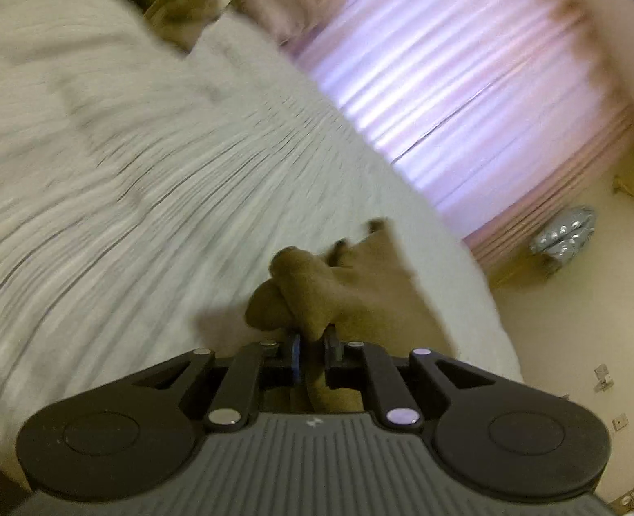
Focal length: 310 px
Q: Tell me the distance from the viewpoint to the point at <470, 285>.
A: 109cm.
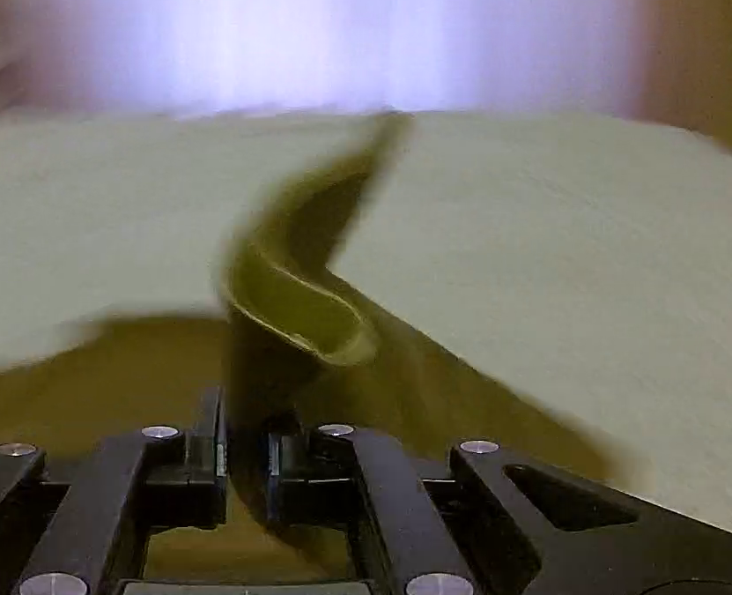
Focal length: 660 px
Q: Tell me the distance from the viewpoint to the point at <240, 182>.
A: 82cm.
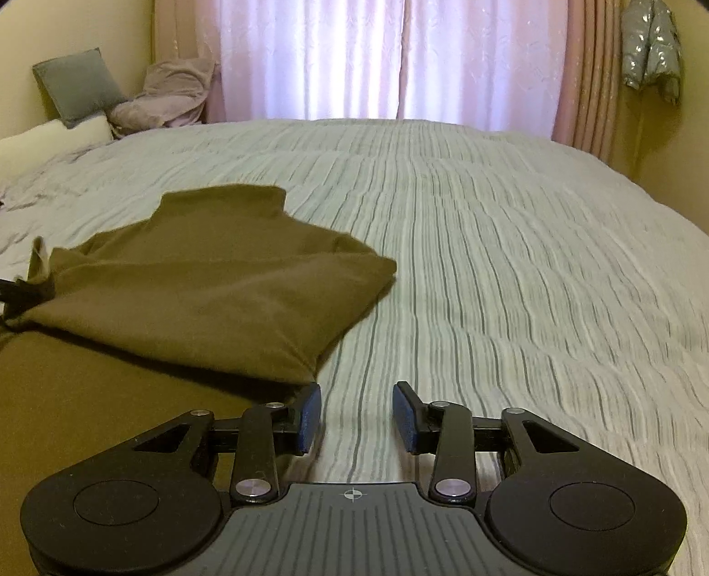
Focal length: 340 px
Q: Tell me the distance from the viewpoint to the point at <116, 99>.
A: 110cm.
